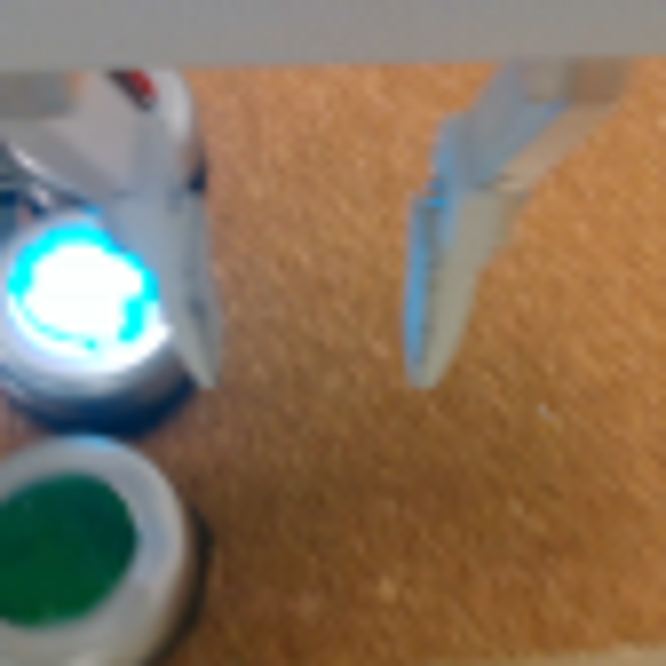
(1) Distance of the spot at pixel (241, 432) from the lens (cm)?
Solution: Somewhere near 25.9 cm.
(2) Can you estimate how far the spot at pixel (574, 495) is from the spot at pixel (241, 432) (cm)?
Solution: Somewhere around 10.3 cm.
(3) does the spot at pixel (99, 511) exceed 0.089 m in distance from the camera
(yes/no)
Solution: yes
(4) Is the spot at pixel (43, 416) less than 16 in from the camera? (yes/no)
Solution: yes
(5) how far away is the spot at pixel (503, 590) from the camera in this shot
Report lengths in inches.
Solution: Around 9.5 in.
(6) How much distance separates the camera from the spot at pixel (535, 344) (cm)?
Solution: Somewhere near 27.1 cm.
